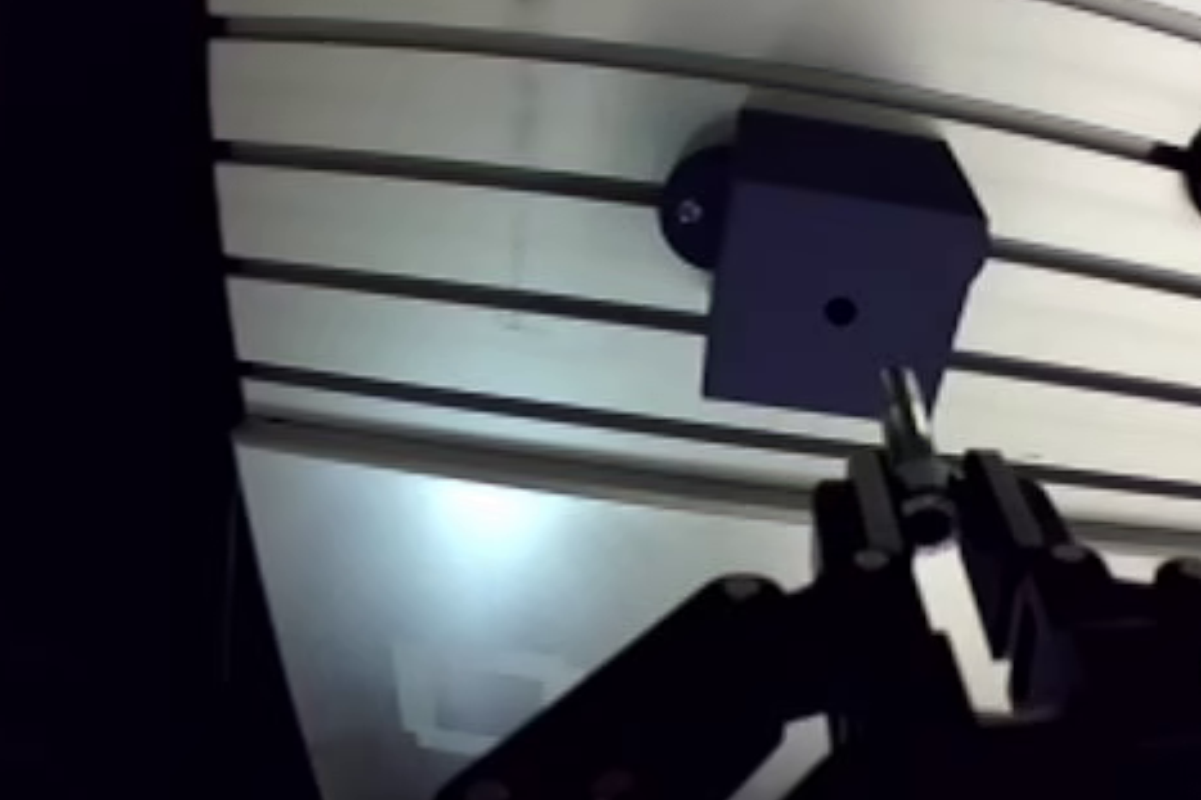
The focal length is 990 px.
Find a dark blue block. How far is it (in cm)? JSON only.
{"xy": [855, 237], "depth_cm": 28.1}
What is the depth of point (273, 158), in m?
0.342
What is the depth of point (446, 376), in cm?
38.9
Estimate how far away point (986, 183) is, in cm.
34.6
